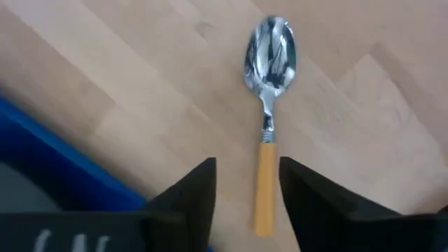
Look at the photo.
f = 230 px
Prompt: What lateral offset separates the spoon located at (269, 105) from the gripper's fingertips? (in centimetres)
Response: Right 2.6 cm.

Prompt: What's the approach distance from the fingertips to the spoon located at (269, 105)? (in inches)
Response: 3.4 in.

